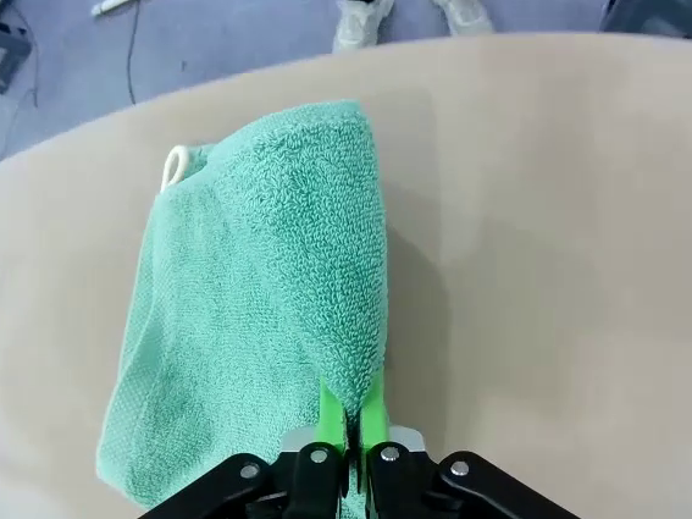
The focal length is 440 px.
The camera sees the spot at column 354, row 36 at a depth of 111.6 cm.
With the spot at column 563, row 235 set to zero depth, the spot at column 543, row 7 sits at 84.1 cm.
The range from the camera to the spot at column 513, row 353 is 19.0 cm.
A string stretched from the spot at column 354, row 36 to the spot at column 154, row 18 would measure 91.5 cm.
